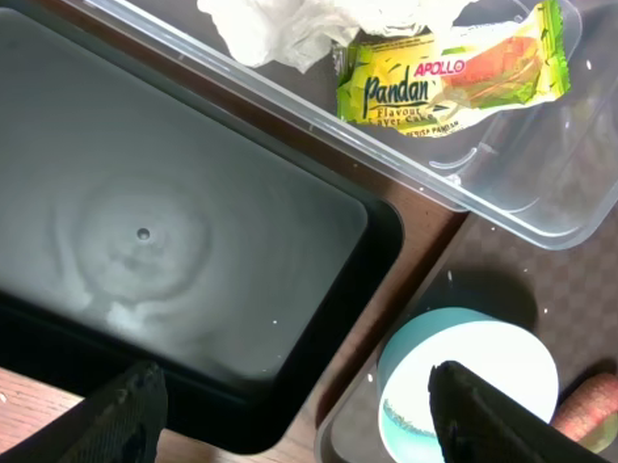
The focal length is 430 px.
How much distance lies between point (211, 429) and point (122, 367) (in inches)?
2.87

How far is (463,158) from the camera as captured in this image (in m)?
0.276

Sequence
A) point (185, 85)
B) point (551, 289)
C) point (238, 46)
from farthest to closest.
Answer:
point (551, 289)
point (185, 85)
point (238, 46)

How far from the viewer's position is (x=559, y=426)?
0.329 metres

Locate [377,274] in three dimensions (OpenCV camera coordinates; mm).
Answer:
(41, 26, 259)

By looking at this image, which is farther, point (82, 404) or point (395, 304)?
point (395, 304)

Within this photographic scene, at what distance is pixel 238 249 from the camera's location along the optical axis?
0.275 metres

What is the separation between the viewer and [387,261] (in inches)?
10.02

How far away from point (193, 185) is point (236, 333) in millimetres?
105

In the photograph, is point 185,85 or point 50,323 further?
point 50,323

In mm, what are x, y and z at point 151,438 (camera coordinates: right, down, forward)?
(-35, 46, 93)

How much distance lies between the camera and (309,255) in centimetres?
28.3

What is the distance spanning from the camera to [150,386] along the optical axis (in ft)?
0.306

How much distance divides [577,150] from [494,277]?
0.399 feet

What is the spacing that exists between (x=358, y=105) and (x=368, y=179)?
0.051 m

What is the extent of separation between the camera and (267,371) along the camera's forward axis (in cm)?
30.2

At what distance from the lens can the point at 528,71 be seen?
236 mm

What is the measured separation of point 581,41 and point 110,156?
0.288 meters

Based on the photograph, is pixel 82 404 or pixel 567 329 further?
pixel 567 329

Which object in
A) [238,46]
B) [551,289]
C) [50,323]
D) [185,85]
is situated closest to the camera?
[238,46]

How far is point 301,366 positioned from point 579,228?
0.610 ft

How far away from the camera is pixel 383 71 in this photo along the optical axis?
238 millimetres

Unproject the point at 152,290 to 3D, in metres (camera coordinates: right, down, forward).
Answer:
(-0.102, 0.039, 0.275)
